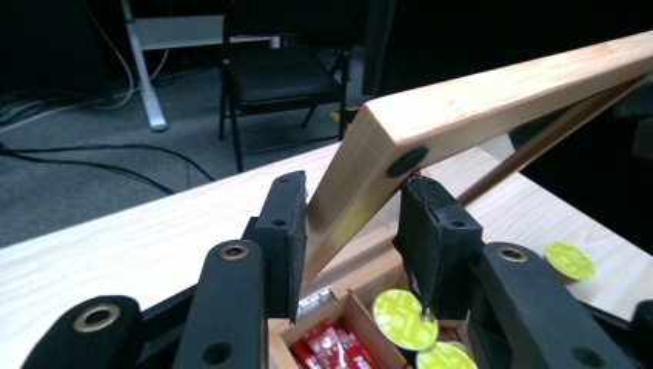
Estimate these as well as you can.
Camera-to-loose yellow-green capsule at <567, 259> range? Round it.
Answer: 38 cm
Camera-to-spot at <330, 26> range? Round it.
Answer: 111 cm
Camera-to-spot at <373, 94> range? Round it.
Answer: 169 cm
Camera-to-spot at <281, 108> range? Round it.
Answer: 116 cm
Camera-to-spot at <501, 219> range? Round it.
Answer: 47 cm
Camera-to-spot at <573, 236> range? Round it.
Answer: 46 cm
How far away does the spot at <233, 254> sit from the point where this was shot? Round it.
Answer: 7 cm
